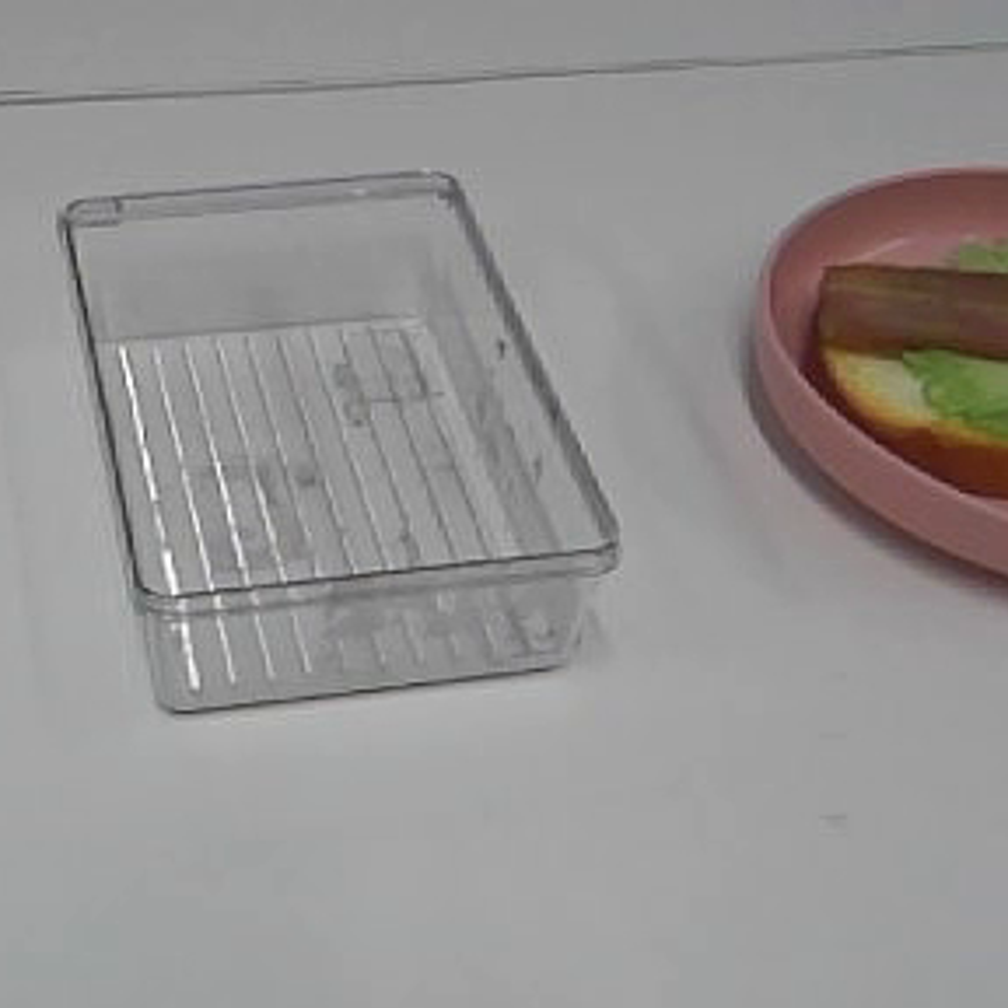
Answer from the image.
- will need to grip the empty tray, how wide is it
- Roughly 14.1 centimetres.
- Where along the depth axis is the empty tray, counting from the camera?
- Close to 56.5 centimetres.
